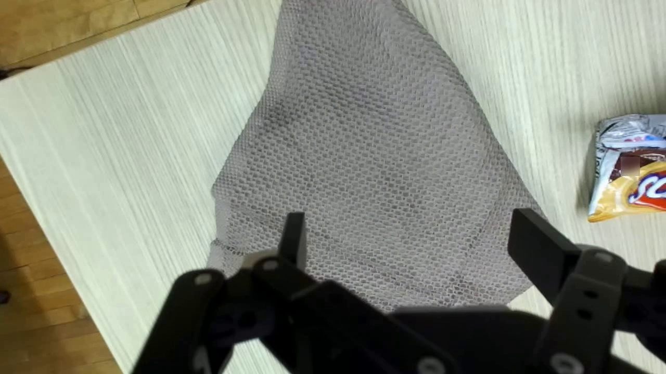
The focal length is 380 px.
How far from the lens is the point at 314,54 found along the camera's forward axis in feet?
1.022

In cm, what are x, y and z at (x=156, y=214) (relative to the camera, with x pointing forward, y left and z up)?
(36.6, 17.1, -2.6)

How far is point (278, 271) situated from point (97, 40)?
1.223 metres

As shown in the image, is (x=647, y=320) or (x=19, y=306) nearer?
(x=647, y=320)

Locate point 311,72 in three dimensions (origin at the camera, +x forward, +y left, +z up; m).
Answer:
(0.316, 0.020, 0.095)

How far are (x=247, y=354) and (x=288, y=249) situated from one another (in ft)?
1.058

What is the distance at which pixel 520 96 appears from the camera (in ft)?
1.000

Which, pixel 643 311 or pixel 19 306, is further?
pixel 19 306

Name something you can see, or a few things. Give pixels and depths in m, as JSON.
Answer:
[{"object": "taupe cloth", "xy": [374, 156], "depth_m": 0.318}]

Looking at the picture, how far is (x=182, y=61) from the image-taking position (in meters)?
0.322

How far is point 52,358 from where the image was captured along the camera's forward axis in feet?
4.384

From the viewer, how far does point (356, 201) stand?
1.083 feet

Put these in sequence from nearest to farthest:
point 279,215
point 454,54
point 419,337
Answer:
point 419,337, point 454,54, point 279,215

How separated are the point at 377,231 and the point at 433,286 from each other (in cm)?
7.4

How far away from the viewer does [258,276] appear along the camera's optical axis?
0.111 meters

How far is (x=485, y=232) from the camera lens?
1.113 ft

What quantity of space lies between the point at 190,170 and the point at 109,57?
11.5 centimetres

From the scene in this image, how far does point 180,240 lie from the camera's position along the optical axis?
0.372 meters
